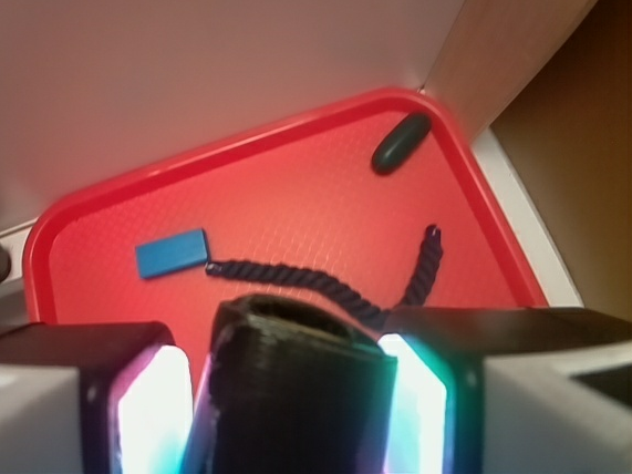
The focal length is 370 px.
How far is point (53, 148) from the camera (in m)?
0.28
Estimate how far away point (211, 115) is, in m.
0.31
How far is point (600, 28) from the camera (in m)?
0.20
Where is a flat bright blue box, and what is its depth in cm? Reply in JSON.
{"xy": [173, 254], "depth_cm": 31.7}
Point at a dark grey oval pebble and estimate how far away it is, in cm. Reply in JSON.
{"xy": [401, 142], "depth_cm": 32.1}
